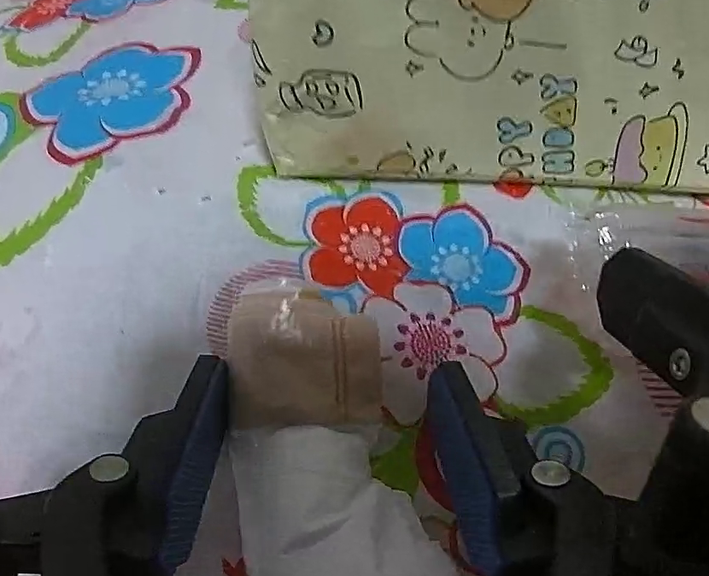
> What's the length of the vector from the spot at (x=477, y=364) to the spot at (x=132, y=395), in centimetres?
about 9.0 centimetres
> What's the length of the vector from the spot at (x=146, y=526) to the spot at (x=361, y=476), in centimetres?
about 4.8 centimetres
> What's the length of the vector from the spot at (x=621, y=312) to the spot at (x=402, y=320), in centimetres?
about 6.2 centimetres
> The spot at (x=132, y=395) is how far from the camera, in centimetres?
about 12.6 centimetres
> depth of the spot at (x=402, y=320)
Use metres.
about 0.143 metres
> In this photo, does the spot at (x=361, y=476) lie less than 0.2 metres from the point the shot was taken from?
yes
